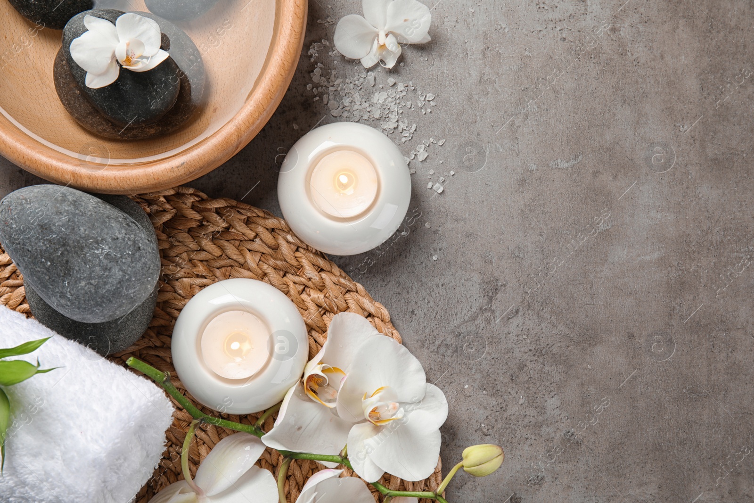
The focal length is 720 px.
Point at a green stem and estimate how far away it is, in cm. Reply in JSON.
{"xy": [184, 400], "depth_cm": 40.0}
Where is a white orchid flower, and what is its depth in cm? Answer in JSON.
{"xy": [320, 392], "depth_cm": 41.3}
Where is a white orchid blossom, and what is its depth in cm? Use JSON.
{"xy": [364, 405], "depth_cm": 41.1}
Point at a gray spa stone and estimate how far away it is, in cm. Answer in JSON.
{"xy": [96, 331], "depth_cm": 40.1}
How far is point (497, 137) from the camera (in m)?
0.482
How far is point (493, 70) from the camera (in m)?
0.480
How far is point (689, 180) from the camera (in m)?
0.497
